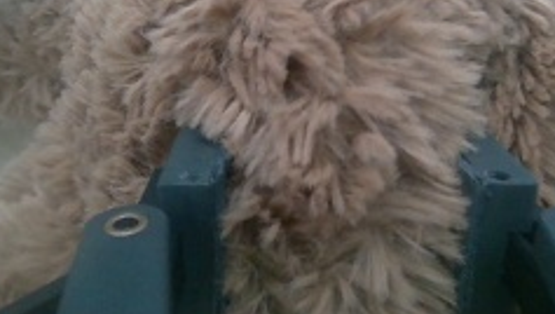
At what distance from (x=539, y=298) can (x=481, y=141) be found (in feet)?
0.087

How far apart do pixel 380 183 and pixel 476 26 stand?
34 millimetres

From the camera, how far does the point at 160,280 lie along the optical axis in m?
0.059

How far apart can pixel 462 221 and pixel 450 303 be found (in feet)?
0.043

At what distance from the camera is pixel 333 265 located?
0.081m

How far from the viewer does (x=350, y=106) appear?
0.261ft

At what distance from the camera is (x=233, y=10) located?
87 mm

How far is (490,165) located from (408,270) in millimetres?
20

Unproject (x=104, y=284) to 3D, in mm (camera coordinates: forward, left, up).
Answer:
(58, 19, -14)

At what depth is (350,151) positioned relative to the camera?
3.11 inches

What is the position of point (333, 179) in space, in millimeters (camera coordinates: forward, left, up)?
(79, -9, -3)

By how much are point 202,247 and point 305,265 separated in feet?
0.056

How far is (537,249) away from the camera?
6.7 cm

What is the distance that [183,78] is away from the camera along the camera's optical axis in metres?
0.088

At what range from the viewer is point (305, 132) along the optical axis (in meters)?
0.079

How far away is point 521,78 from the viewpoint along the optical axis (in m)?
0.090

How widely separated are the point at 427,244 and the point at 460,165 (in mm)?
13

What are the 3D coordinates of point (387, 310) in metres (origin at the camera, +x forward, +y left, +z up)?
(0.081, -0.017, -0.024)
